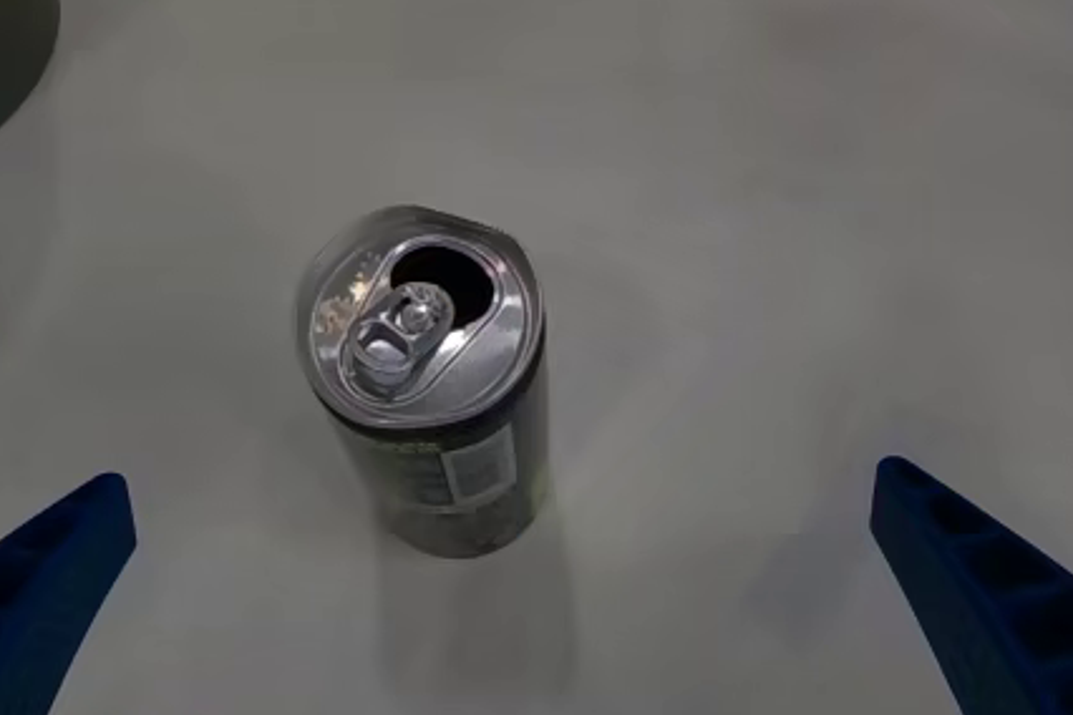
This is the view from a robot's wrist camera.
the can at (431, 376) est. width: 5.0 centimetres.
